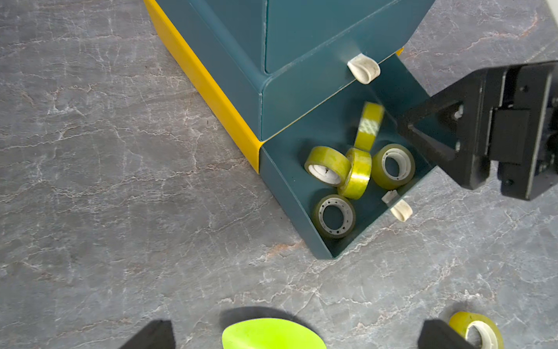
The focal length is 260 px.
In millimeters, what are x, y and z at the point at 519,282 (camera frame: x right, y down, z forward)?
(273, 115, 278)

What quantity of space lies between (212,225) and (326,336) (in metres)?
0.151

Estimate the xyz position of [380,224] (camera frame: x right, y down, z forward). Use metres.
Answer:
(0.114, 0.053, 0.286)

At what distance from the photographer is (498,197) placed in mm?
311

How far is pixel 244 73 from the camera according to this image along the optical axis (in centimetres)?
15.3

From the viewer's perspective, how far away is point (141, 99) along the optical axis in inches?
12.14

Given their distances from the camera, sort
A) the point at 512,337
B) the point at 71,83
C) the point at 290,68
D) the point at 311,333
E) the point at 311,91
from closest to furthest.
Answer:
the point at 290,68, the point at 311,91, the point at 311,333, the point at 512,337, the point at 71,83

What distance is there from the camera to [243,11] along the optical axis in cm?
12.2

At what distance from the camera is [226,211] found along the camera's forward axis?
276 millimetres

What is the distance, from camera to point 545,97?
0.405ft

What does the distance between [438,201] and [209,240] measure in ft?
0.865

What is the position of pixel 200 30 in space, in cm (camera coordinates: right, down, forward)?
(-5.0, -8.7, 17.7)

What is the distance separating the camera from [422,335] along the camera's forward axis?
88 mm

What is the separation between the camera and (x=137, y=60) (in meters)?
0.324

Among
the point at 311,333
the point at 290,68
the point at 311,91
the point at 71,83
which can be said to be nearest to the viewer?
the point at 290,68

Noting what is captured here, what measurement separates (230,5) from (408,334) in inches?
11.78

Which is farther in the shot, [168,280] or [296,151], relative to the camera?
[296,151]

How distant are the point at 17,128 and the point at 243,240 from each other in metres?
0.256

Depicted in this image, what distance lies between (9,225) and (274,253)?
249 mm

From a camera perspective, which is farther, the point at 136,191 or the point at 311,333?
the point at 136,191

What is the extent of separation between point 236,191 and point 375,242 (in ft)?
0.526

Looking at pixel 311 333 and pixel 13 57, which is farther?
pixel 13 57

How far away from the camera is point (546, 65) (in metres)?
0.124
